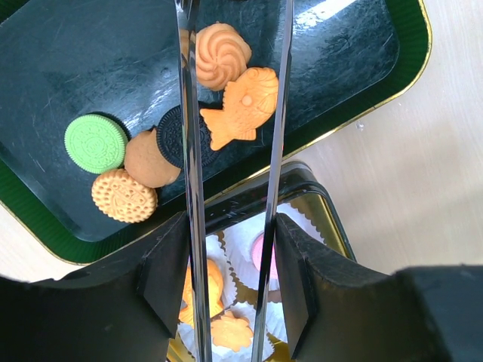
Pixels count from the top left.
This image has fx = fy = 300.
Which way, right or left, should the view swing so the shot moves off the round tan cookie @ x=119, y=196 and onto the orange fish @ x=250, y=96? -> Right
If a robot asked for the rightmost of the orange fish and the round tan cookie picked the orange fish, did it make a mistake? -> No
